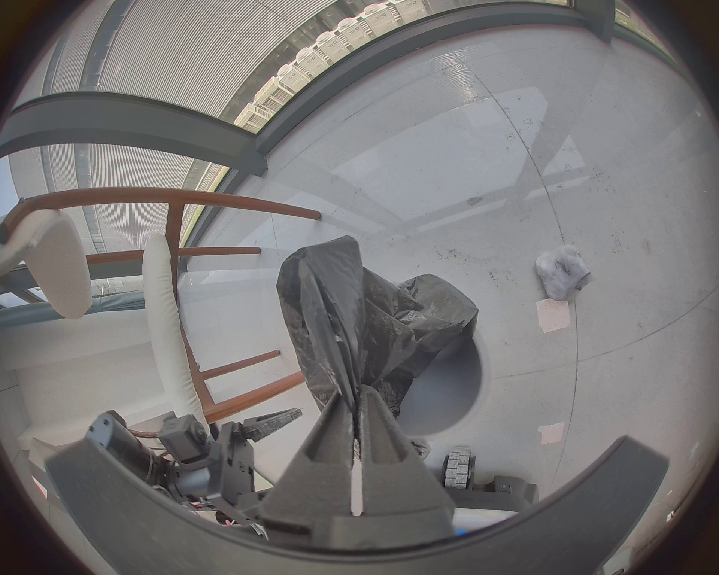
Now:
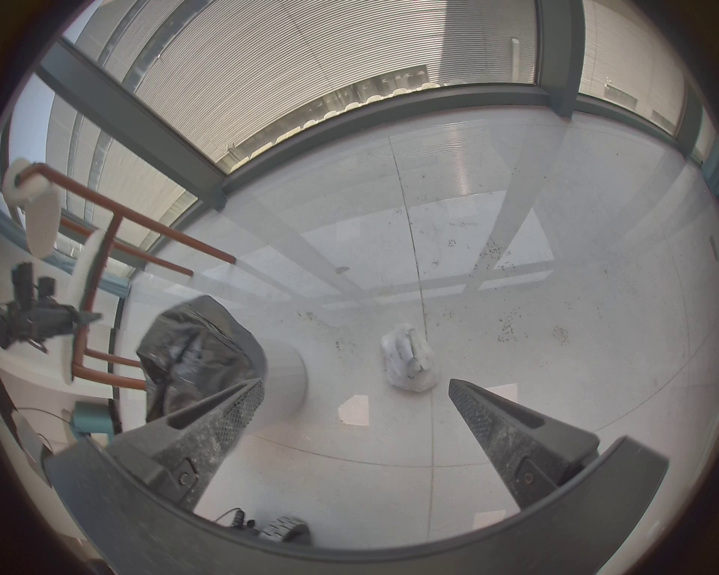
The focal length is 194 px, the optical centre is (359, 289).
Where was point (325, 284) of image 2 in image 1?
[460, 218]
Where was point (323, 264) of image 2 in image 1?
[450, 197]
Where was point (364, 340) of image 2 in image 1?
[516, 265]
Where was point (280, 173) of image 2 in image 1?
[331, 112]
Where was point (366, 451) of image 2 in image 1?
[529, 363]
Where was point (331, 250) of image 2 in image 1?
[454, 181]
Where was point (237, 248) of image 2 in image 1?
[315, 205]
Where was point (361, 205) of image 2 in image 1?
[467, 130]
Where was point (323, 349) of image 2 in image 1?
[477, 282]
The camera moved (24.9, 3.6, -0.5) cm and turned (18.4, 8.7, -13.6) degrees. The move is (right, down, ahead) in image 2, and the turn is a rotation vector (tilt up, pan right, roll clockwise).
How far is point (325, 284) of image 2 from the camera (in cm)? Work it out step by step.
In image 1: (460, 218)
Lens distortion: too large to triangulate
Depth: about 43.7 cm
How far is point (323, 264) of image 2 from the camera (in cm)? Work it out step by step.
In image 1: (450, 197)
Lens distortion: too large to triangulate
Depth: about 45.5 cm
